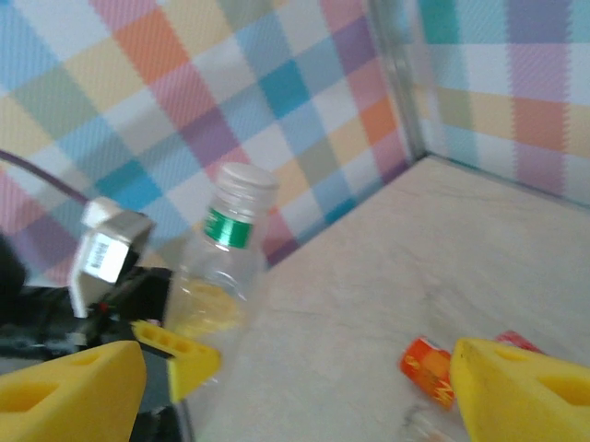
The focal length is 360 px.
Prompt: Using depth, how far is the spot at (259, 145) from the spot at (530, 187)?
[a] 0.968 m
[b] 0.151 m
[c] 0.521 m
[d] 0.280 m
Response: [c]

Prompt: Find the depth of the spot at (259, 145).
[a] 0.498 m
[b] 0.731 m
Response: [b]

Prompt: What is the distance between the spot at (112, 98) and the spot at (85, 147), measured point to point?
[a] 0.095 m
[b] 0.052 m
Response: [a]

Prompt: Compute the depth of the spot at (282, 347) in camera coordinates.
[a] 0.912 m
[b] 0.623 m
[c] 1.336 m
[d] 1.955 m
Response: [b]

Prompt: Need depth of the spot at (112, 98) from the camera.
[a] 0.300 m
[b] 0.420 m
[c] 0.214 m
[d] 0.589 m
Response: [d]

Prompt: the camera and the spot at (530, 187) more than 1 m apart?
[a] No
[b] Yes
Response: [a]

